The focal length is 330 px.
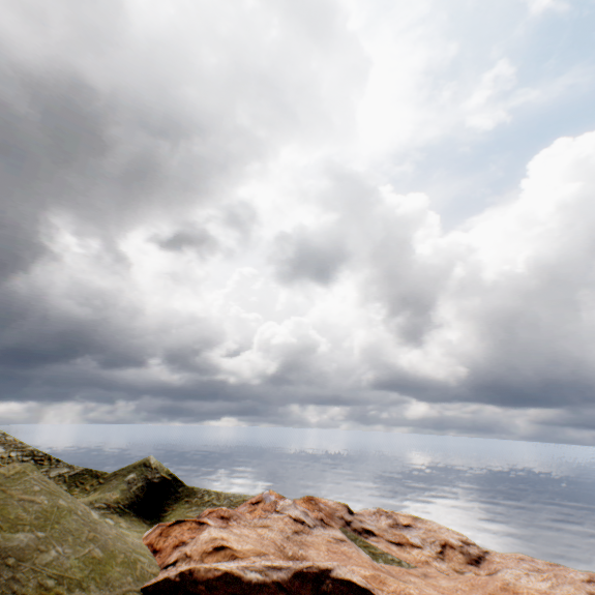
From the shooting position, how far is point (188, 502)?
110ft

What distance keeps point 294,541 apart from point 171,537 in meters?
8.63

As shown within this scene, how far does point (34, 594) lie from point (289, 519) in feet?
58.6

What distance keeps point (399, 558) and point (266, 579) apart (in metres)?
20.0

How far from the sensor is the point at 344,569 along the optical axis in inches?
700

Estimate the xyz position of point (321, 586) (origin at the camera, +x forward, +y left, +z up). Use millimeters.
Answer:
(16948, -1104, -14461)

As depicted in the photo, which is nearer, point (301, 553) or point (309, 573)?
point (309, 573)

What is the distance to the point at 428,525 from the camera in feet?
133

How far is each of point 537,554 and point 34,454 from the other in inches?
3446

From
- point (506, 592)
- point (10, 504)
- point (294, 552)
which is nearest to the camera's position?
point (10, 504)

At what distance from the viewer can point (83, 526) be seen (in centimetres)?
1723

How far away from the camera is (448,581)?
28.9m

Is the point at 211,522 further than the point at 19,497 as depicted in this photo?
Yes

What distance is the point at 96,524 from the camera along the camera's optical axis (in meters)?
18.6

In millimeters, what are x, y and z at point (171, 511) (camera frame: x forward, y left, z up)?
(32296, 12482, -20972)

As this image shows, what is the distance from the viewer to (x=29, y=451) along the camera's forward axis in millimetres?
39277

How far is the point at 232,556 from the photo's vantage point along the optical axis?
61.4 feet

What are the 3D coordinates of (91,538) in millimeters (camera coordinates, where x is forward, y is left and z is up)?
(16826, 10648, -12406)

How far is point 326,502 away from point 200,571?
21163 millimetres

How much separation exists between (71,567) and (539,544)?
90.6m

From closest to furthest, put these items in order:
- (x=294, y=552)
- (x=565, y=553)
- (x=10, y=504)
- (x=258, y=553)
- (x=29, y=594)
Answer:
(x=29, y=594) < (x=10, y=504) < (x=258, y=553) < (x=294, y=552) < (x=565, y=553)

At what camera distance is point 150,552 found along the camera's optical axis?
67.3ft
